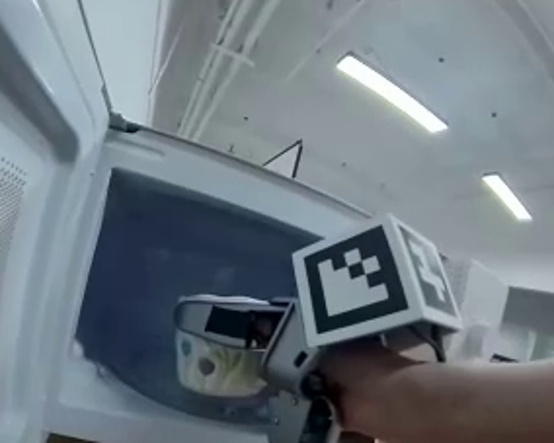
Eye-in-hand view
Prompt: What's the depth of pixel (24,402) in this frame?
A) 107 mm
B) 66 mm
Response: A) 107 mm

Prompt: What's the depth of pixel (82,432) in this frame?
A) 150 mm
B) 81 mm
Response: A) 150 mm

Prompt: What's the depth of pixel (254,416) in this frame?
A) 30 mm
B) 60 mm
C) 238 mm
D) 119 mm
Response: C) 238 mm

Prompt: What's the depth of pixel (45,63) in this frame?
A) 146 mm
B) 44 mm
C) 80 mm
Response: C) 80 mm

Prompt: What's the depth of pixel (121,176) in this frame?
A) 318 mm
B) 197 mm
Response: B) 197 mm

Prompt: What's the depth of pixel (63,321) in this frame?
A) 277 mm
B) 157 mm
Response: B) 157 mm

